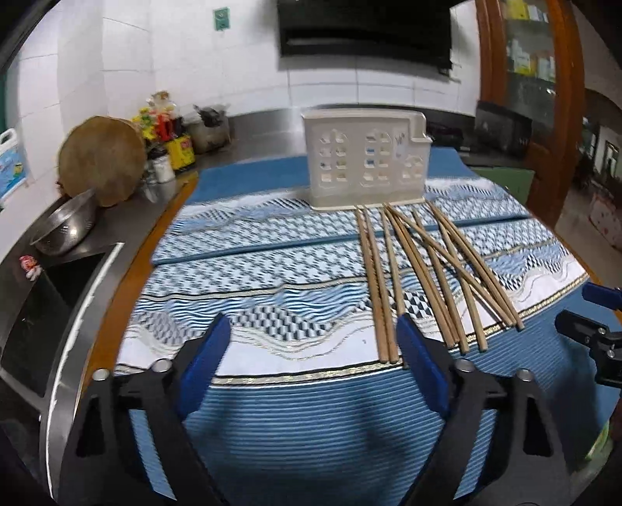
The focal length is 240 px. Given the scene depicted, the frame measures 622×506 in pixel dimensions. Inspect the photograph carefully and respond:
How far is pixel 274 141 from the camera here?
889mm

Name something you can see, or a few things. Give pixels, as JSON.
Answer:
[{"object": "round wooden block", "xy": [103, 159]}, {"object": "steel bowl", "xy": [65, 228]}]

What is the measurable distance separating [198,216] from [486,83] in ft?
5.472

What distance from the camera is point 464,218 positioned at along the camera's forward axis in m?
0.320

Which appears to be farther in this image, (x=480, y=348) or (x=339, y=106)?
(x=339, y=106)

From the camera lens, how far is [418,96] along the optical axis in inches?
39.69

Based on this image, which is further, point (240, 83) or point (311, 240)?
point (240, 83)

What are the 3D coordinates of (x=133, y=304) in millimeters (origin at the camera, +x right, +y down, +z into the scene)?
(-228, 67, 234)

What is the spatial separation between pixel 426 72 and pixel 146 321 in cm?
149.2

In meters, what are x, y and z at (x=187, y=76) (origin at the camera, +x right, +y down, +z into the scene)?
(-0.594, -0.822, 0.782)

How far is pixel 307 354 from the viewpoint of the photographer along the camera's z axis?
187mm

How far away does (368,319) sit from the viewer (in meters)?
0.210

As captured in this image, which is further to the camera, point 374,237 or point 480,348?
point 374,237

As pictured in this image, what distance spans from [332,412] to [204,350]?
119mm

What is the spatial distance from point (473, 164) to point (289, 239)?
32.58 inches

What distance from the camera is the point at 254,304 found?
233mm

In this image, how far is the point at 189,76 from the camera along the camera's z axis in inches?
30.89

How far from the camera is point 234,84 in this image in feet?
2.849
